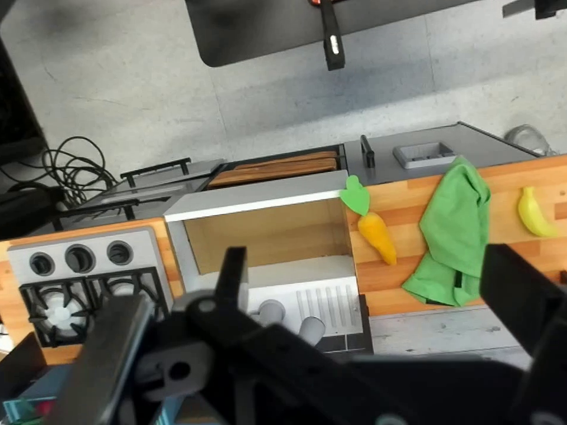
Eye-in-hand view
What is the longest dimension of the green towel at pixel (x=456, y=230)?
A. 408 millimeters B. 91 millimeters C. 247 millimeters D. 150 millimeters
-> C
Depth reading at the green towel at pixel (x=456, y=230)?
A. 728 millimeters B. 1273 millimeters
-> A
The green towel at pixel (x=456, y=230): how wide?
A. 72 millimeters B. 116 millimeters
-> B
